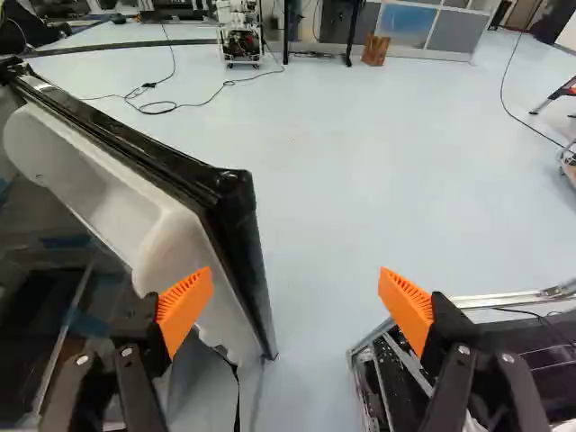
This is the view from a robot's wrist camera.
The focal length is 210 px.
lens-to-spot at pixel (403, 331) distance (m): 0.14
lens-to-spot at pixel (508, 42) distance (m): 4.90
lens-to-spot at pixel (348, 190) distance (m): 1.37
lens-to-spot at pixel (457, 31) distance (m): 3.04
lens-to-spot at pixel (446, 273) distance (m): 1.04
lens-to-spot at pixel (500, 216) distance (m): 1.30
